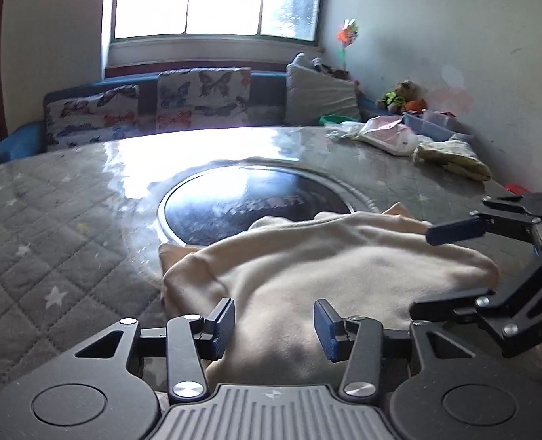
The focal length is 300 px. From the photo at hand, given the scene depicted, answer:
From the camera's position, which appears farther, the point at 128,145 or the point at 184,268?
the point at 128,145

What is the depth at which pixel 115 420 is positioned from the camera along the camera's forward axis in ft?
0.138

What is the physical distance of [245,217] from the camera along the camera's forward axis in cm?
33.0

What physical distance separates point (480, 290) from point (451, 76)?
2056 mm

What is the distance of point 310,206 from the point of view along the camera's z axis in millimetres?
365

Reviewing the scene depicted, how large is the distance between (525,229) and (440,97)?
6.581ft

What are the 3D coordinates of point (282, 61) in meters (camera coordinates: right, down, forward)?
(0.110, -1.542, 2.559)

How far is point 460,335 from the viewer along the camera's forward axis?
193 millimetres

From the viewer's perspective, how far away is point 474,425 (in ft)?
0.121

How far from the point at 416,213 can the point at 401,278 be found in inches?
7.37

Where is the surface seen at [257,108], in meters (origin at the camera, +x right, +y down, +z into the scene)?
(-0.091, -0.772, 1.939)

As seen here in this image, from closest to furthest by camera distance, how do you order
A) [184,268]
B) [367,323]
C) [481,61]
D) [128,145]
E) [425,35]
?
[367,323] < [184,268] < [128,145] < [481,61] < [425,35]

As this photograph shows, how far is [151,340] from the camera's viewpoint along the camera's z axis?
0.086m

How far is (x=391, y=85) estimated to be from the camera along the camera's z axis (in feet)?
6.694

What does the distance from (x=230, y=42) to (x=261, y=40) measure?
0.309 meters

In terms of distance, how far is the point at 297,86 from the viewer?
76.46 inches

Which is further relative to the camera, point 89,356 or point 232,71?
point 232,71

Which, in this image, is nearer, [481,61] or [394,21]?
[481,61]

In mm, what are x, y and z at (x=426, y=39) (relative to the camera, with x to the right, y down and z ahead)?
(1112, -1327, 1623)

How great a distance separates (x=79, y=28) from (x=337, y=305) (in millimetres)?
2132

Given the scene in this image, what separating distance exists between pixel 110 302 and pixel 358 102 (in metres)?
2.375

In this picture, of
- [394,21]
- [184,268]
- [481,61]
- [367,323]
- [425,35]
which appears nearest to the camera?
[367,323]

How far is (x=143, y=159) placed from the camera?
0.451 m
